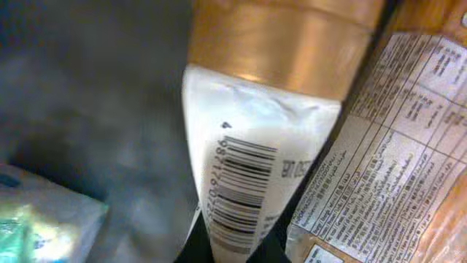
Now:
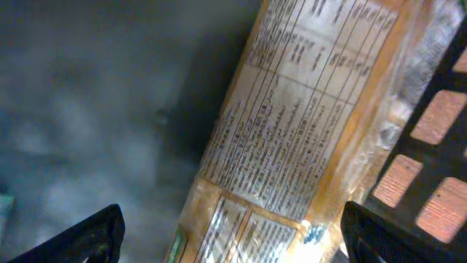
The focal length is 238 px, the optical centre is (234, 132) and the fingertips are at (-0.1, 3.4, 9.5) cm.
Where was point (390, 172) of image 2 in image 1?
out of view
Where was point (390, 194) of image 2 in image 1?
out of view
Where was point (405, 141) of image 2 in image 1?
out of view
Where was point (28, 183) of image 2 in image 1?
[121, 194]
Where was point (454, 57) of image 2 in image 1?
out of view
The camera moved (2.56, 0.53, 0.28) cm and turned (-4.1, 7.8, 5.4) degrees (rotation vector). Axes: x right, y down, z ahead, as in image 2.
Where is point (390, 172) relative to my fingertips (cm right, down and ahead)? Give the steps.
In image 1: out of view, so can't triangulate
Depth ~ 11.6 cm
Right of the camera = (x - centre x) * depth / focal length = (390 - 234) * 11.6 / 238 = 7.6 cm
Down from the camera = (y - centre y) * depth / focal length = (172 - 132) * 11.6 / 238 = 1.9 cm
From the fingertips = (right, down, depth) - fingertips = (7.6, 1.9, 11.6) - (-0.1, 3.4, 9.5) = (7.7, -1.5, 2.1) cm
Between the fingers? no
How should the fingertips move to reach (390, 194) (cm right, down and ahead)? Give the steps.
In image 1: out of view, so can't triangulate
Depth ~ 11.3 cm
Right of the camera = (x - centre x) * depth / focal length = (390 - 234) * 11.3 / 238 = 7.4 cm
Down from the camera = (y - centre y) * depth / focal length = (194 - 132) * 11.3 / 238 = 2.9 cm
From the fingertips = (right, down, depth) - fingertips = (7.4, 2.9, 11.3) - (-0.1, 3.4, 9.5) = (7.5, -0.5, 1.8) cm
Between the fingers? no
